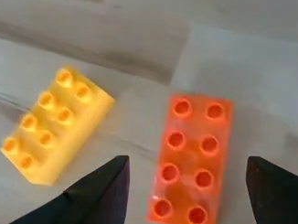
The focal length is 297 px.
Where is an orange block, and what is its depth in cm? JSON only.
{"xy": [191, 162], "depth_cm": 13.9}
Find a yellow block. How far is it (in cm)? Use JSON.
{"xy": [56, 124], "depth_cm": 16.5}
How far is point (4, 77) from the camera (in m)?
0.209
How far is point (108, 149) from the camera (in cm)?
17.4
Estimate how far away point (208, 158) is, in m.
0.138
